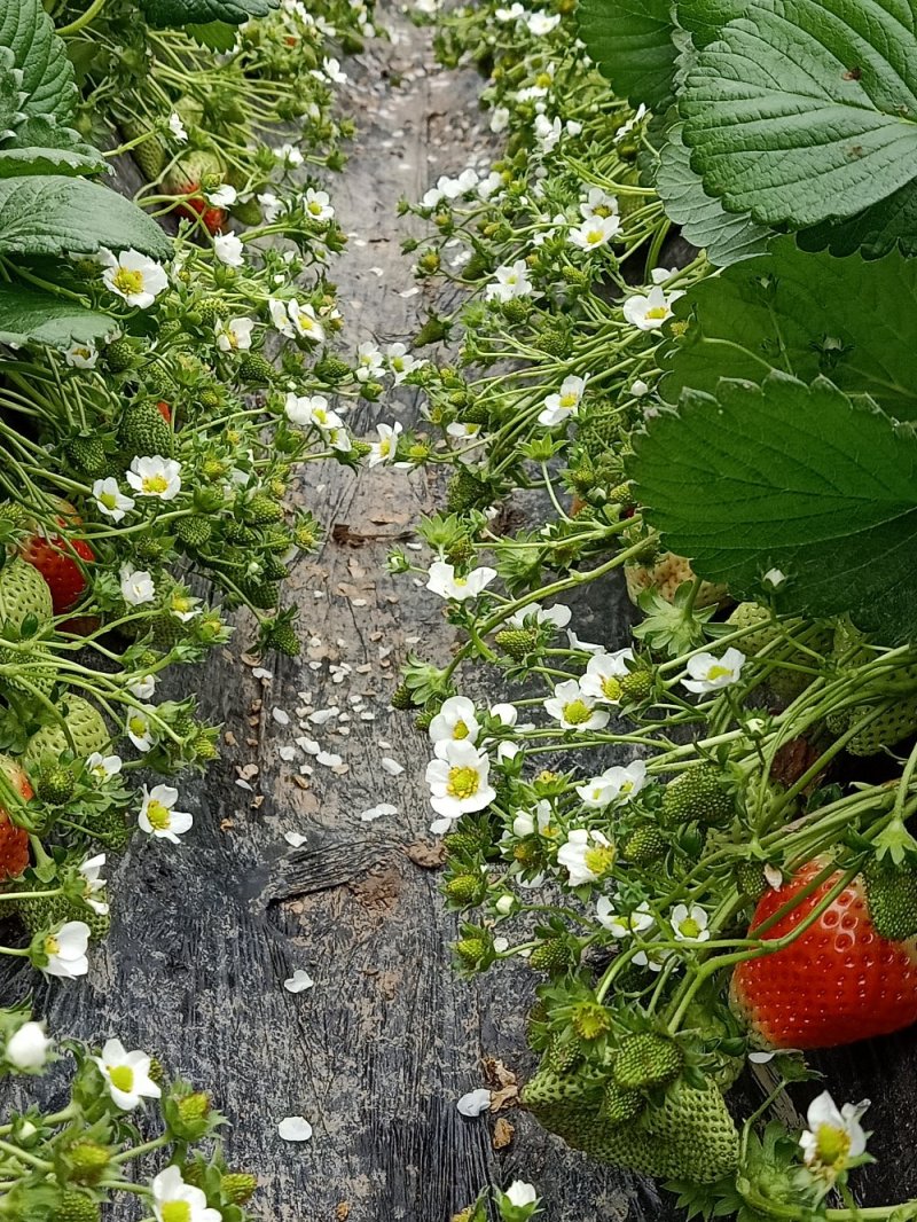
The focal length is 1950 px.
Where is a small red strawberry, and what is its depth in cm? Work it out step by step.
Pixel: (60, 561)
Endpoints: (61, 502), (67, 610)
Span in the image = sqrt((67 - 61)^2 + (610 - 502)^2) = 108 px
Real span: about 3.6 cm
Depth = focal length * real span / span in the image = 1950 * 3.6 / 108 = 65.0 cm
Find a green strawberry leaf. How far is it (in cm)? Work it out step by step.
Pixel: (704, 210)
Endpoints: (661, 153), (745, 258)
Span in the image = sqrt((745 - 661)^2 + (258 - 153)^2) = 134 px
Real span: about 4.4 cm
Depth = focal length * real span / span in the image = 1950 * 4.4 / 134 = 64.0 cm
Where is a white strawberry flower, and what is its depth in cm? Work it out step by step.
Pixel: (459, 781)
Endpoints: (446, 825), (465, 739)
Span in the image = sqrt((465 - 446)^2 + (825 - 739)^2) = 88 px
Real span: about 2.6 cm
Depth = focal length * real span / span in the image = 1950 * 2.6 / 88 = 57.6 cm
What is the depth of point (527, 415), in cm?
75.1
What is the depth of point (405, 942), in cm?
65.9
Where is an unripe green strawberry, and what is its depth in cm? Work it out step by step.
Pixel: (78, 731)
Endpoints: (22, 760), (102, 717)
Span in the image = sqrt((102 - 22)^2 + (760 - 717)^2) = 91 px
Real span: about 2.8 cm
Depth = focal length * real span / span in the image = 1950 * 2.8 / 91 = 60.0 cm
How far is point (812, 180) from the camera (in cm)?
54.4
